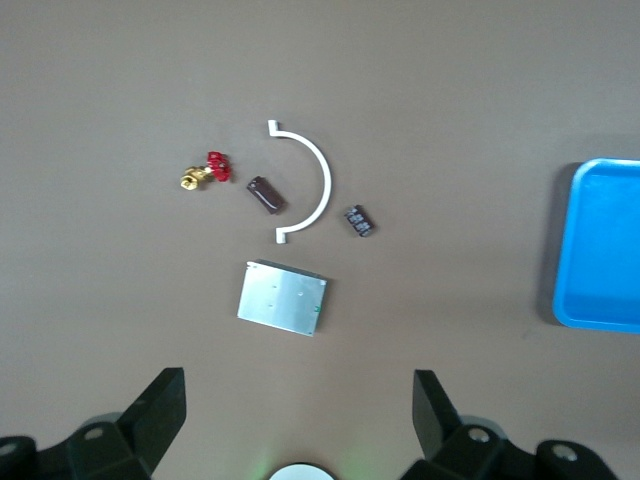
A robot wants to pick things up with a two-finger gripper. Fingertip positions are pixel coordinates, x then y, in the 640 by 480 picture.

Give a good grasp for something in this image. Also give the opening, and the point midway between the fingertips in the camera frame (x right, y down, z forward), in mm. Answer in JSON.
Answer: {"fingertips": [[348, 229], [370, 211]], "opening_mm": 48, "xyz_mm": [59, -39, 636]}

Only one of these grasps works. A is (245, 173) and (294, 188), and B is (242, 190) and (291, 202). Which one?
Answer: B

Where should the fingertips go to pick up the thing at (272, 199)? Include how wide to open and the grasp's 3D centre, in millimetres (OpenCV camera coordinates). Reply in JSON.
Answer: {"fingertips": [[257, 204], [277, 185]], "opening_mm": 47, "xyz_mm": [-93, -82, 643]}

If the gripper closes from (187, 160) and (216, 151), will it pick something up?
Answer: No

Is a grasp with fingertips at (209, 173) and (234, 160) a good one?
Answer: Yes

